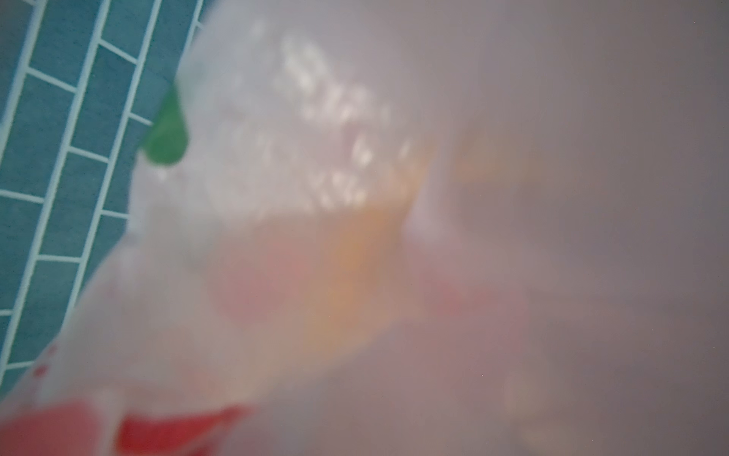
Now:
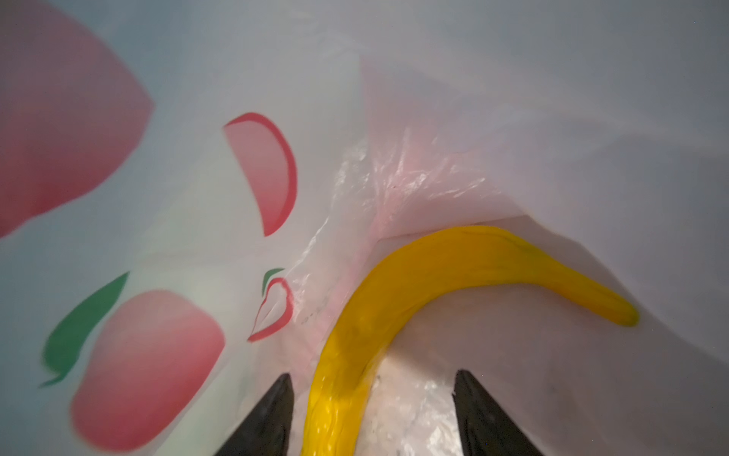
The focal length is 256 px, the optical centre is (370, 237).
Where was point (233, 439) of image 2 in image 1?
moved
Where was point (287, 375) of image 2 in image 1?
moved
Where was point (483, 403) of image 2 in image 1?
on the gripper
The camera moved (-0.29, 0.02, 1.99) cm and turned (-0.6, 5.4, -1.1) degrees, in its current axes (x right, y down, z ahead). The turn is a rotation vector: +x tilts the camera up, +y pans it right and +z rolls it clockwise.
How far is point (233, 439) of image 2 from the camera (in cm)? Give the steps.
Match in image 1: it moved, so can't triangulate
Depth ~ 6.4 cm
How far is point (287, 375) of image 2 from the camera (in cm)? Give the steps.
Match in image 1: it moved, so can't triangulate
Depth ~ 9.3 cm
